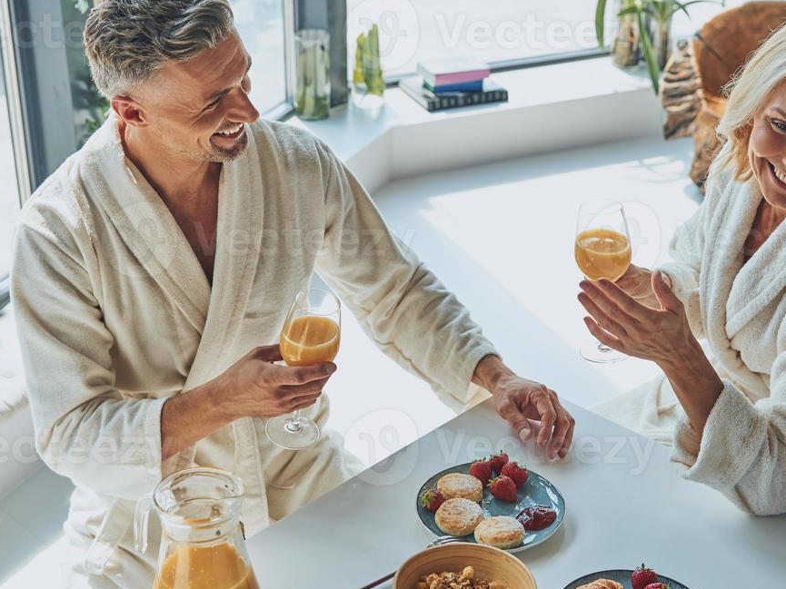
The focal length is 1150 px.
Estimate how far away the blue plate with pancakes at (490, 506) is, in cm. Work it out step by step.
Edges: (415, 500), (565, 514)
Physical size ≈ 21.1 cm
Size in pixels = √((565 - 415)² + (514 - 500)²) = 151 px
Distance = focal length · physical size / size in pixels = 1150 · 21.1 / 151 = 160.7 cm
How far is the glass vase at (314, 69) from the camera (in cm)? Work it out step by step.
Edges: (310, 29), (312, 120)
Physical size ≈ 34.6 cm
Size in pixels = √((312 - 310)² + (120 - 29)²) = 91 px
Distance = focal length · physical size / size in pixels = 1150 · 34.6 / 91 = 437.3 cm
